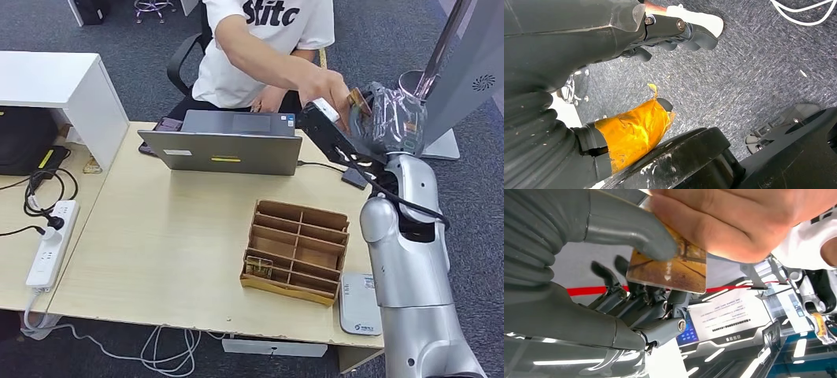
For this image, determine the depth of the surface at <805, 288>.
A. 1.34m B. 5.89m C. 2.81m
A
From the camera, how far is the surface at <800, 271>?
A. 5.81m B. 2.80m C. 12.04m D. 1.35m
D
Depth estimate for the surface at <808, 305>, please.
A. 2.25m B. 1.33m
B
